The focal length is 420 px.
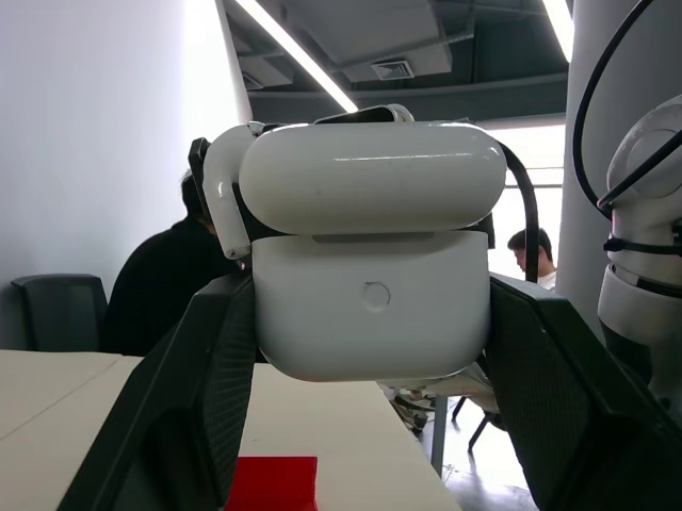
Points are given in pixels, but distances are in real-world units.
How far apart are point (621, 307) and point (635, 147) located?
0.353 ft

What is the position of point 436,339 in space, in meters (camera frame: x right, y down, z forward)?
(0.019, 0.016, 0.084)

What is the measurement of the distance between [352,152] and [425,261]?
0.03 m

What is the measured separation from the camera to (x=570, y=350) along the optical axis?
0.06 metres

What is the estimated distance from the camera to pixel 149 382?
0.06 m

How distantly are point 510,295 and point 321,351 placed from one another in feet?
0.13

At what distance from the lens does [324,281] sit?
0.278 feet

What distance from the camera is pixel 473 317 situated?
0.09 meters

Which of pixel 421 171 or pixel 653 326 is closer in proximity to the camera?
pixel 421 171

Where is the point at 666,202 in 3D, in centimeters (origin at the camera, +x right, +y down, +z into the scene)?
(20.1, -3.5, 25.5)

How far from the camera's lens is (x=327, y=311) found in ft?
0.28

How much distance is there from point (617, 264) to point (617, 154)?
7.7 cm

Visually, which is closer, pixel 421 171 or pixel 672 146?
pixel 421 171

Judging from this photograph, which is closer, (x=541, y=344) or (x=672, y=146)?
(x=541, y=344)

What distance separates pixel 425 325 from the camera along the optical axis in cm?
8.4

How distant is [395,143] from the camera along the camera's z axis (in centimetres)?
7.6

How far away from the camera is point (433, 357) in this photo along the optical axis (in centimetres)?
8.4
